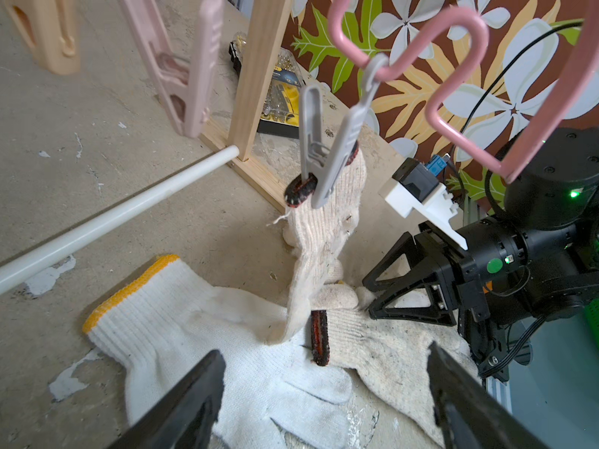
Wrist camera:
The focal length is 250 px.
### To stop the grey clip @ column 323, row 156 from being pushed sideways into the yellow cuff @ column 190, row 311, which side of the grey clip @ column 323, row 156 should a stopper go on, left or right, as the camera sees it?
Left

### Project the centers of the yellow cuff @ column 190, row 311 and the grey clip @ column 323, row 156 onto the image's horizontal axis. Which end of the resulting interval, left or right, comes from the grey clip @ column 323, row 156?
Right

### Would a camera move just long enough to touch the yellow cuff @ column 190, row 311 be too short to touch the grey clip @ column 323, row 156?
No

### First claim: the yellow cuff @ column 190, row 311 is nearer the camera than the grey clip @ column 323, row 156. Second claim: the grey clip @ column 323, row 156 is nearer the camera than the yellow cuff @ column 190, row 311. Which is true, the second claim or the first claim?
The second claim

